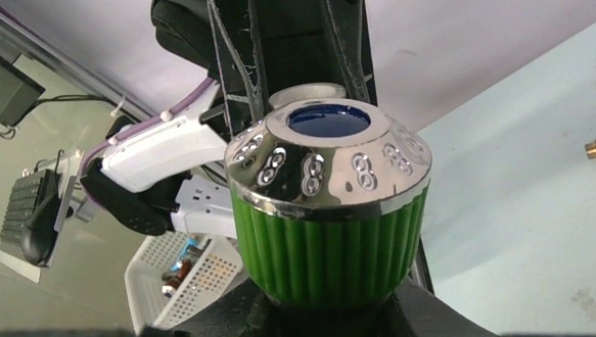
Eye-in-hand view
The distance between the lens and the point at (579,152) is 53.4 cm.
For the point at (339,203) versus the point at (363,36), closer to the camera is the point at (339,203).
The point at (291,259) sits 7.3 cm from the camera.
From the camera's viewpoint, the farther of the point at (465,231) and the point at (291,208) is the point at (465,231).
